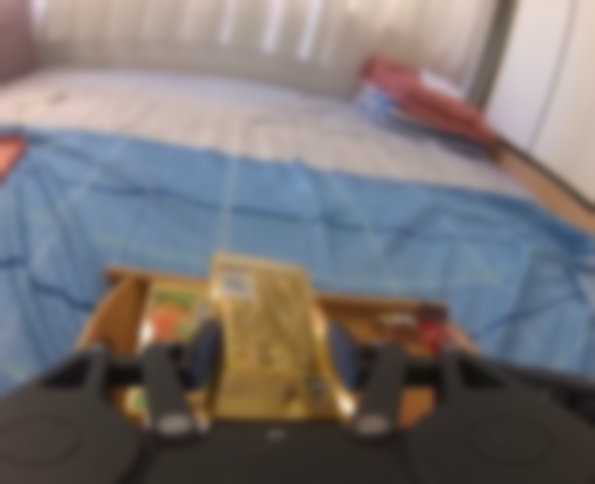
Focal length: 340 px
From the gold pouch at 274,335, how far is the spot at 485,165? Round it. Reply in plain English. The real-world distance between the gold pouch at 274,335 and the spot at 485,165 is approximately 136 cm.
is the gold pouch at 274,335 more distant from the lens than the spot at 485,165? No
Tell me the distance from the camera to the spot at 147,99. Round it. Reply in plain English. The distance from the camera to the spot at 147,99 is 84 cm.
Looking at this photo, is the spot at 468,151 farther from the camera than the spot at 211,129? Yes
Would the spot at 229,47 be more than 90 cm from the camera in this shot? Yes
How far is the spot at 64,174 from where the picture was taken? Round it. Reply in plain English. The camera is separated from the spot at 64,174 by 41 cm.
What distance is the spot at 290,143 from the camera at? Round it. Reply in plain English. The camera sees the spot at 290,143 at a depth of 78 cm.
